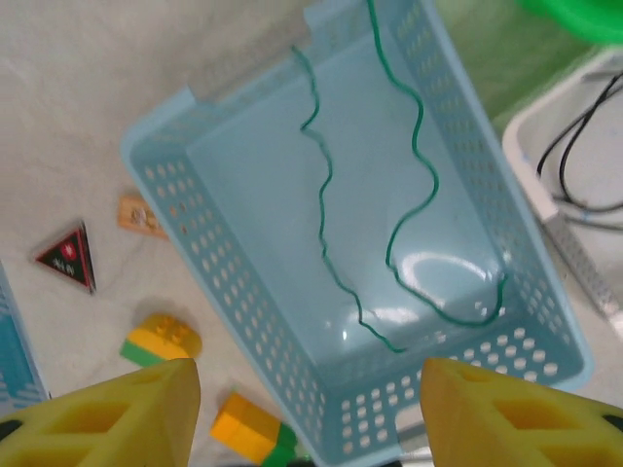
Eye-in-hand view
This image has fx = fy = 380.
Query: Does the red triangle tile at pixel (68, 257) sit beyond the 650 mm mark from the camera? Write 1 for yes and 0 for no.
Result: 0
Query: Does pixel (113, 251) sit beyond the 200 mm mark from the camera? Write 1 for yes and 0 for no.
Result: 1
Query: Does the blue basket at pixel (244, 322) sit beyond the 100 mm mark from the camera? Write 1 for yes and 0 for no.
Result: 1
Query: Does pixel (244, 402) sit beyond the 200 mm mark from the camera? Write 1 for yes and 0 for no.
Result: 1
